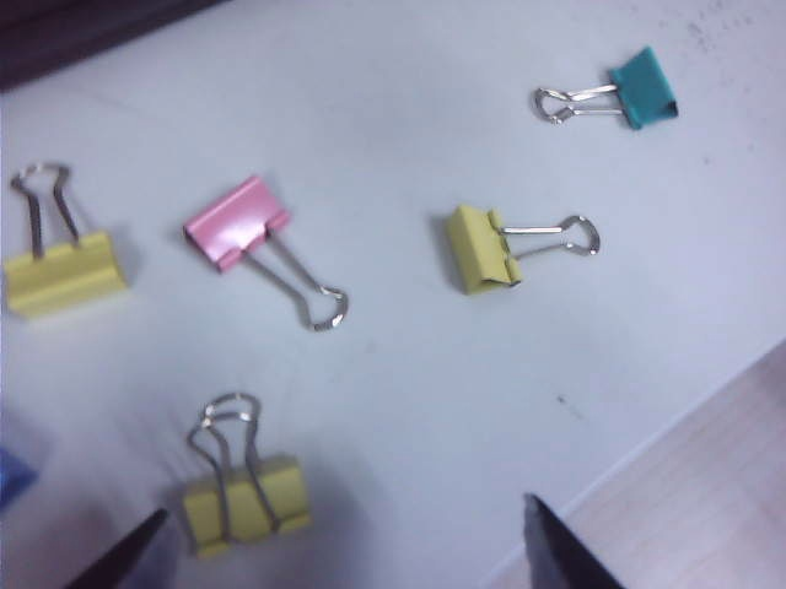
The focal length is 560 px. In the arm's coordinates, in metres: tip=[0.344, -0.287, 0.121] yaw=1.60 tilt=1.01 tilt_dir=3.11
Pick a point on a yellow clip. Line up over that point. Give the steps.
Yellow clip: pixel (58, 276)
Going straight down, the gripper lands at: (344, 541)
Gap right in the image ≈ -0.074 m
Gap up in the image ≈ 0.056 m
Image right, in the arm's axes = (cos(yaw), sin(yaw)) = (cos(1.60), sin(1.60)) = (-0.029, 1.000)
Image up, in the arm's axes = (-sin(yaw), cos(yaw)) = (-1.000, -0.029)
Move = gap right × image right + gap up × image up = -0.074 × (-0.029, 1.000) + 0.056 × (-1.000, -0.029) = (-0.054, -0.076) m
Target = tip + move = (0.344, -0.287) + (-0.054, -0.076) = (0.290, -0.363) m
Distance to move = √((-0.054)² + (-0.076)²) = 0.093 m
Lined up to begin with (within 0.02 m)? 0.093 ≥ 0.02, so no
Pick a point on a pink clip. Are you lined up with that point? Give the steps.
Pink clip: pixel (238, 221)
Going straight down, the gripper lands at: (344, 541)
Gap right in the image ≈ -0.035 m
Gap up in the image ≈ 0.078 m
Image right, in the arm's axes = (cos(yaw), sin(yaw)) = (cos(1.60), sin(1.60)) = (-0.029, 1.000)
Image up, in the arm's axes = (-sin(yaw), cos(yaw)) = (-1.000, -0.029)
Move = gap right × image right + gap up × image up = -0.035 × (-0.029, 1.000) + 0.078 × (-1.000, -0.029) = (-0.077, -0.037) m
Target = tip + move = (0.344, -0.287) + (-0.077, -0.037) = (0.267, -0.324) m
Distance to move = √((-0.077)² + (-0.037)²) = 0.085 m
Lined up (within 0.02 m)? 0.085 ≥ 0.02, so no
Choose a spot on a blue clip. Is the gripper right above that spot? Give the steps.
Blue clip: pixel (640, 85)
Going straight down, the gripper lands at: (344, 541)
Gap right in the image ≈ 0.092 m
Gap up in the image ≈ 0.147 m
Image right, in the arm's axes = (cos(yaw), sin(yaw)) = (cos(1.60), sin(1.60)) = (-0.029, 1.000)
Image up, in the arm's axes = (-sin(yaw), cos(yaw)) = (-1.000, -0.029)
Move = gap right × image right + gap up × image up = 0.092 × (-0.029, 1.000) + 0.147 × (-1.000, -0.029) = (-0.150, 0.088) m
Target = tip + move = (0.344, -0.287) + (-0.150, 0.088) = (0.194, -0.199) m
Distance to move = √((-0.150)² + 0.088²) = 0.174 m
Lined up (within 0.02 m)? 0.174 ≥ 0.02, so no
